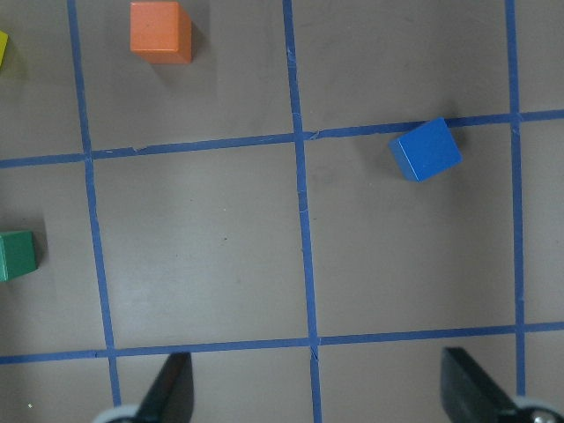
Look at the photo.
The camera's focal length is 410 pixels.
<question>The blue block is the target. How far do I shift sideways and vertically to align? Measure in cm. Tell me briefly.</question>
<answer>About 12.7 cm to the right and 8.9 cm up.</answer>
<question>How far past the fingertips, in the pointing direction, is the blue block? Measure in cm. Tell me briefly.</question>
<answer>25.5 cm ahead.</answer>
